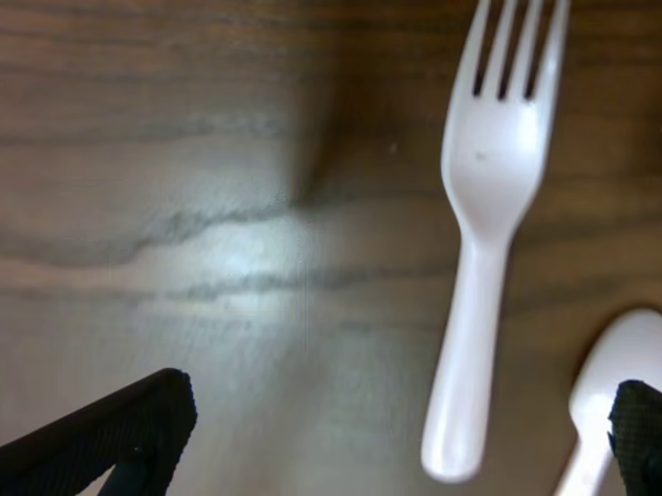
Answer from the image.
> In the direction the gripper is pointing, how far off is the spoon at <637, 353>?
The spoon at <637, 353>: 4.5 cm.
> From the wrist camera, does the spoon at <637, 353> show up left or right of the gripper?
Right, that's it.
